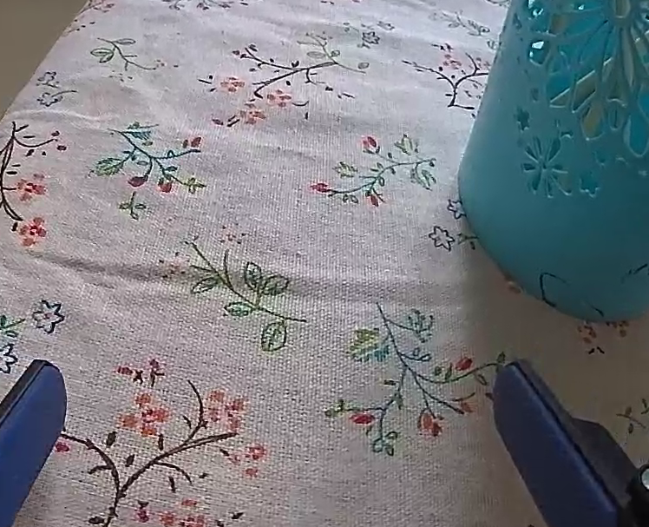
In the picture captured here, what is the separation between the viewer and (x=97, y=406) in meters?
0.124

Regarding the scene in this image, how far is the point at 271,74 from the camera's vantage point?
218 mm

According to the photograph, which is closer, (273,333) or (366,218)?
(273,333)

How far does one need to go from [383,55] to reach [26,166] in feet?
0.553

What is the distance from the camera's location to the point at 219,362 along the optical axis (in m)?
0.139

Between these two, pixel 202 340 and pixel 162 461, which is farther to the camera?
pixel 202 340

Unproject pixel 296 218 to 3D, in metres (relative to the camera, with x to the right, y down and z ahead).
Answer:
(-0.009, -0.015, 0.173)

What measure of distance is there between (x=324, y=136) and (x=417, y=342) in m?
0.088

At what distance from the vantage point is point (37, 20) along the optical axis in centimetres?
94.2

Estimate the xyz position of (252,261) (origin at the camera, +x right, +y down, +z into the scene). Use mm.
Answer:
(-22, 0, 159)

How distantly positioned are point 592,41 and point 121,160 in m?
0.151

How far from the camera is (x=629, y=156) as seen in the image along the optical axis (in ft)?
0.396

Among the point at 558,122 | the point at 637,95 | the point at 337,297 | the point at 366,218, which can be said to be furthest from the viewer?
the point at 366,218

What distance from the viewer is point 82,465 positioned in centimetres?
11.4

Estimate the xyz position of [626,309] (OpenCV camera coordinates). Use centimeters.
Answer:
(10.6, 1.8, 16.6)

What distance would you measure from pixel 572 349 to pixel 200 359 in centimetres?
11.8

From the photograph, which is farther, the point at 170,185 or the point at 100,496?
the point at 170,185

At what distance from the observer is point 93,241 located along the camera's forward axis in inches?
5.98

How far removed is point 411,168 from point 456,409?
9.4 cm

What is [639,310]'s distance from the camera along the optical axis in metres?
0.169

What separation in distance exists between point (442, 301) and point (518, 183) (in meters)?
0.044

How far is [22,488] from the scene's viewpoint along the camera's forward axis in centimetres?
8.6

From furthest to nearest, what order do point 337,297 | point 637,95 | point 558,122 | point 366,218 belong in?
point 366,218 → point 337,297 → point 558,122 → point 637,95
